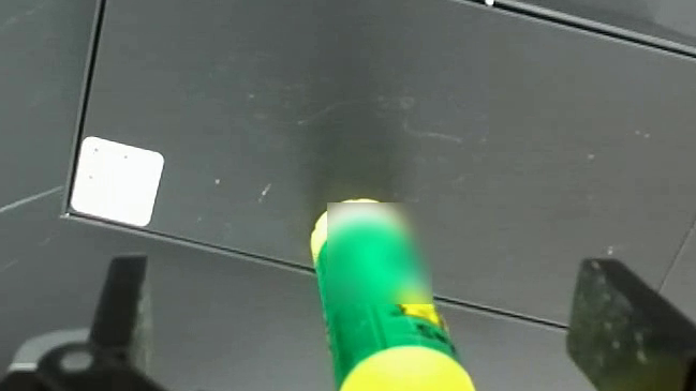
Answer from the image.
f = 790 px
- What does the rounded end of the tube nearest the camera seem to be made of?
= It seems to be made of yellow plastic.
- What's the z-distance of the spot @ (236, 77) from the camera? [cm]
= 23.4
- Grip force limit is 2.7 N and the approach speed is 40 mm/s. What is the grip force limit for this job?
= 2.7 N
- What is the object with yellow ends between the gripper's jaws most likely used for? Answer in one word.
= Gluing
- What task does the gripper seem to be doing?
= Picking up a small tube
